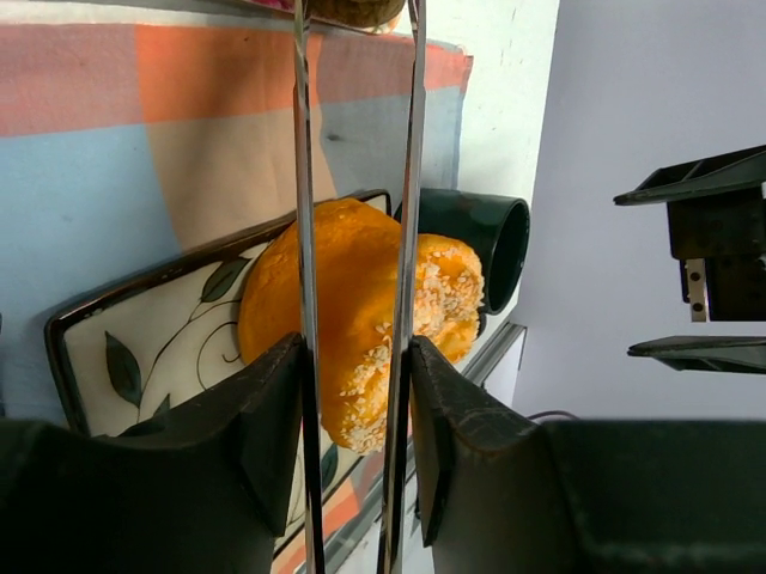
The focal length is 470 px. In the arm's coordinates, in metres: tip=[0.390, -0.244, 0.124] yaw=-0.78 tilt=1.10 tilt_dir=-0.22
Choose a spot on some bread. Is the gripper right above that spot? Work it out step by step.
Bread: at (357, 238)
Going straight down, the gripper lands at: (181, 290)
Offset right in the image ≈ 0.072 m
Offset up in the image ≈ 0.010 m
Image right, in the arm's axes = (cos(yaw), sin(yaw)) = (cos(-0.78), sin(-0.78)) = (0.711, -0.703)
Image up, in the arm's axes = (-sin(yaw), cos(yaw)) = (0.703, 0.711)
Move = offset right × image right + offset up × image up = 0.072 × (0.711, -0.703) + 0.010 × (0.703, 0.711) = (0.058, -0.044) m
Goal = tip + move = (0.390, -0.244) + (0.058, -0.044) = (0.448, -0.288) m
Length of the move = √(0.058² + (-0.044)²) = 0.073 m
Lined up (within 0.02 m)? 0.073 ≥ 0.02, so no
